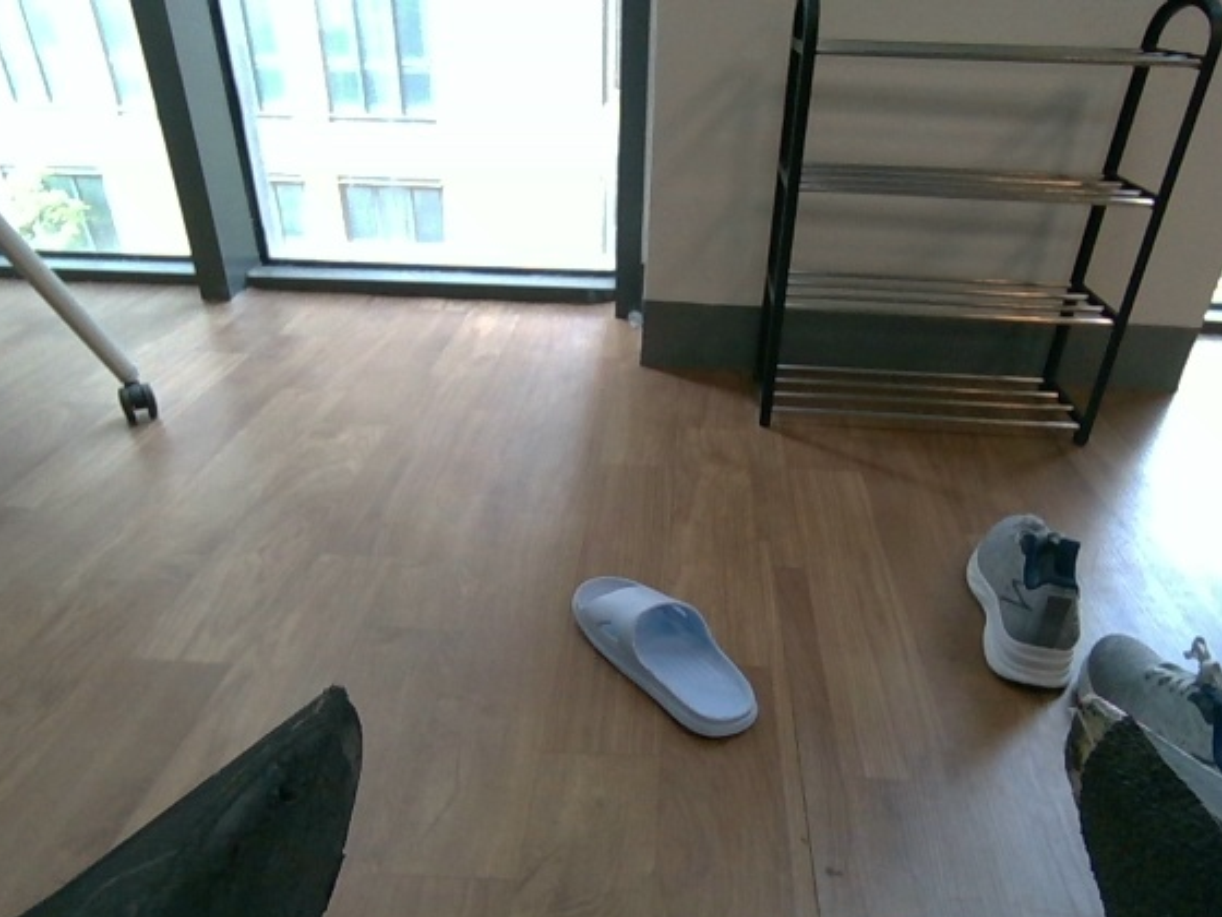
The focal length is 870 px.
To shrink the gap between the pale blue slide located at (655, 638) and the caster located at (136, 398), which way in the picture should the pale blue slide be slid, left or right?
=> left
If a sideways scanning beam hits the pale blue slide after the caster, is it travelling toward the left or right?
=> right
Ranking the objects by how close they appear to the image's bottom edge, closest first, does the caster rank above the pale blue slide?
=> no
